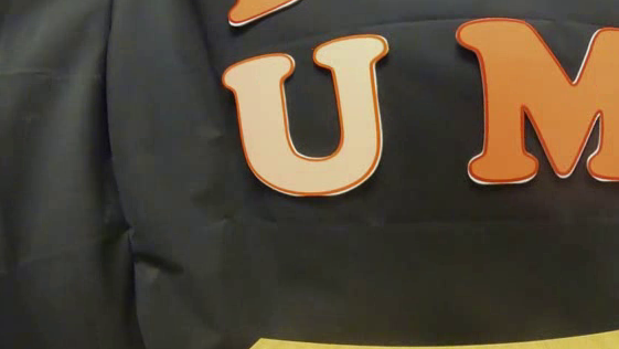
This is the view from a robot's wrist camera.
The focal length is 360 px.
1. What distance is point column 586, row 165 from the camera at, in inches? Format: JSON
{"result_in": 17.0}
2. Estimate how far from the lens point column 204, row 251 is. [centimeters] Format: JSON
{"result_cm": 67.8}
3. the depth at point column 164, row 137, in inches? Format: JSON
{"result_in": 27.2}
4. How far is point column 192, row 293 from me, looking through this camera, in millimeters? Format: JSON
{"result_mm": 670}
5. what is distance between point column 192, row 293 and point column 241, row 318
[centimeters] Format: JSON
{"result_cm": 11.9}
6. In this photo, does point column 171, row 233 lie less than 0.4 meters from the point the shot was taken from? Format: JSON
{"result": false}
